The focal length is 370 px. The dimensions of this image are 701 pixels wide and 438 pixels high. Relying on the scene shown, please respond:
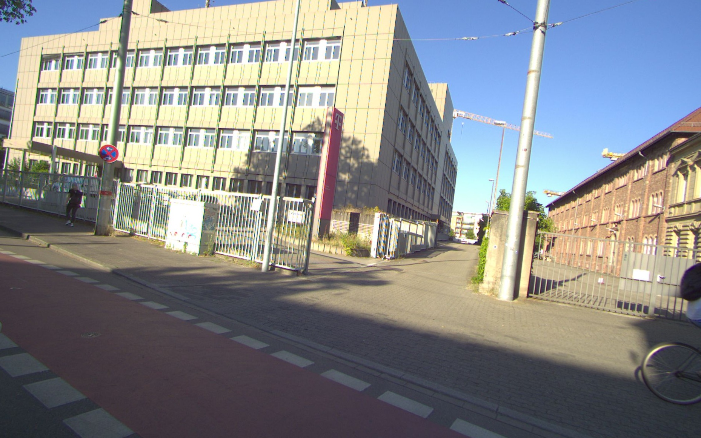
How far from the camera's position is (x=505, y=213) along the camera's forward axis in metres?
10.8

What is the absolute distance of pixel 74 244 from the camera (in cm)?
1065

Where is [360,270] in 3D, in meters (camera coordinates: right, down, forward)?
(0.33, 1.70, 12.74)

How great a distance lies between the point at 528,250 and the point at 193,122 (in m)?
41.6

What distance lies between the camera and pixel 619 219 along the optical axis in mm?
39501

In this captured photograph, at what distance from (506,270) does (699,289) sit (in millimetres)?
5814

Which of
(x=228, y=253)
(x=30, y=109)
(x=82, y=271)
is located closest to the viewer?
(x=82, y=271)

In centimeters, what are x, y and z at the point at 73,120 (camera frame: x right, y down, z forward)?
(-3726, -1279, 5056)

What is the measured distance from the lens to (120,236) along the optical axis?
13.5m

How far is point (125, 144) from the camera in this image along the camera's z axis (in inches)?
1847

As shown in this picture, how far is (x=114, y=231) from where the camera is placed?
47.4 ft

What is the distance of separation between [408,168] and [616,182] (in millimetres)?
23269

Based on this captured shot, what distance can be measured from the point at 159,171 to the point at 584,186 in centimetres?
5936

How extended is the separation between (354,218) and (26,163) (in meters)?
51.1

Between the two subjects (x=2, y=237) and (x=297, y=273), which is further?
(x=2, y=237)

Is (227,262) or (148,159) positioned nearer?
(227,262)

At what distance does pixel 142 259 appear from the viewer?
30.9 ft

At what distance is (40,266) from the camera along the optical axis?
7.45 m

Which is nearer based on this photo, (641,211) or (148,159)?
(641,211)

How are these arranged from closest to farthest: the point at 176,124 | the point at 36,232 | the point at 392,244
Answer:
the point at 36,232, the point at 392,244, the point at 176,124

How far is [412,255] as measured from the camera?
21.2m

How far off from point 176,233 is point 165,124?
38.9 meters

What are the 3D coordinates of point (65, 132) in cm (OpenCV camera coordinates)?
(-3924, -1147, 5159)
